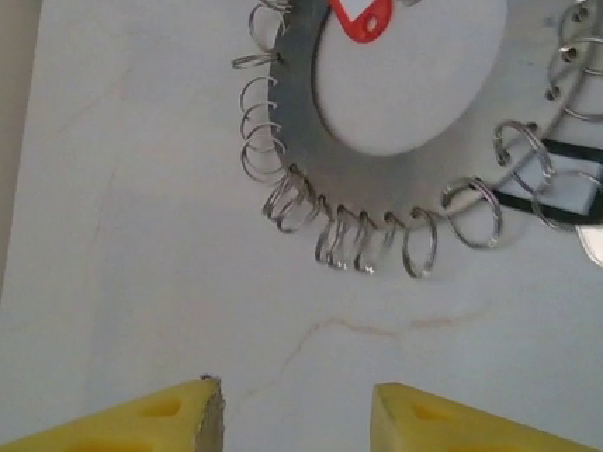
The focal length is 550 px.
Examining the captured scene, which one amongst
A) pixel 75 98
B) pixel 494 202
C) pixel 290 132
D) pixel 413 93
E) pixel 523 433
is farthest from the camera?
pixel 75 98

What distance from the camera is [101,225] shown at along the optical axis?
14.51 inches

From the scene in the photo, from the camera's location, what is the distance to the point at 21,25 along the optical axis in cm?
56.7

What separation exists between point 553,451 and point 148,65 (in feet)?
1.092

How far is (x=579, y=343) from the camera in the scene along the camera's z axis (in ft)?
0.492

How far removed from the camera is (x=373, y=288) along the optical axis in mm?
201

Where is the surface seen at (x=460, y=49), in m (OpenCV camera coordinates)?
(0.054, -0.060, 0.186)

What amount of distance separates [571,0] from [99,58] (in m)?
0.343

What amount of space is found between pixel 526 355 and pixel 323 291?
0.081 metres

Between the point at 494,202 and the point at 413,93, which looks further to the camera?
the point at 413,93

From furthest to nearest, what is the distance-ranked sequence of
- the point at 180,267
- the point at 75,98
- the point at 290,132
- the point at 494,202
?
the point at 75,98 → the point at 180,267 → the point at 290,132 → the point at 494,202

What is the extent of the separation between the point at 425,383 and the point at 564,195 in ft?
0.242

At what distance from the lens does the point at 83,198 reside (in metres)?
0.395

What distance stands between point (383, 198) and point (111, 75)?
0.873 ft

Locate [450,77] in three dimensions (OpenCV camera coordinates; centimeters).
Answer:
(5.1, -5.1, 18.8)

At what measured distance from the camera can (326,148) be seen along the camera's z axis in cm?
22.3

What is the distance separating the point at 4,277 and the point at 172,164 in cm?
29.0

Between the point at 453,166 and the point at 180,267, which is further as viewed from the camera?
the point at 180,267

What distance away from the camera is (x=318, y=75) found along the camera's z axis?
0.769 ft

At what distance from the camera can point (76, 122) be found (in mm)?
423

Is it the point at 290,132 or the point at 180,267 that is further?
the point at 180,267

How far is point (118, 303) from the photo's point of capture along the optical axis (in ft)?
1.109

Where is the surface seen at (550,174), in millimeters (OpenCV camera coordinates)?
(72, -15, 160)
